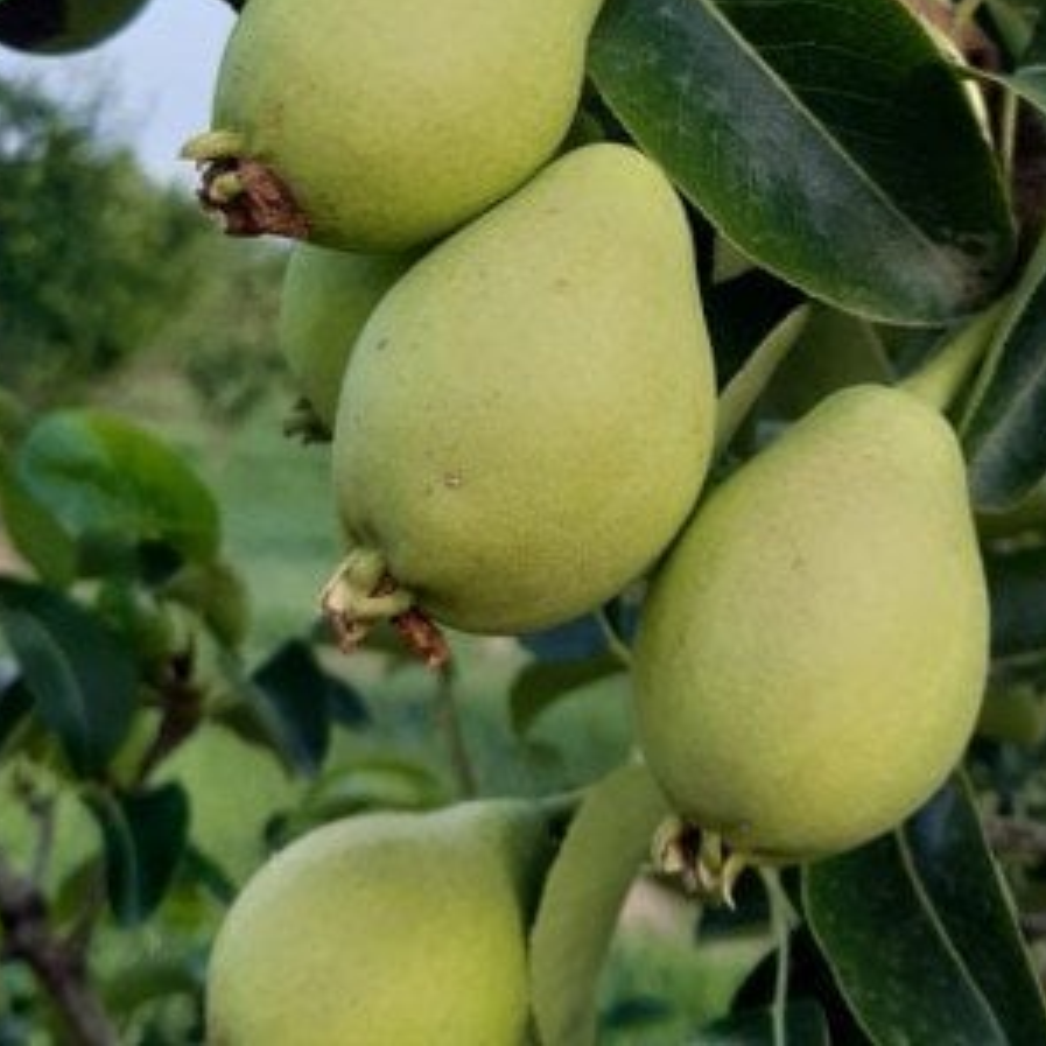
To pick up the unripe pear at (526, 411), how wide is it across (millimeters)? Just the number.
48
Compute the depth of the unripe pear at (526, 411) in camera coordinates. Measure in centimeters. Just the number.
46.2
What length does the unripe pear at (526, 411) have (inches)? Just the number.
2.7
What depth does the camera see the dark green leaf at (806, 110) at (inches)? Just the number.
20.6
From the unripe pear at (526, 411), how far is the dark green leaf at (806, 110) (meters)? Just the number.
0.082
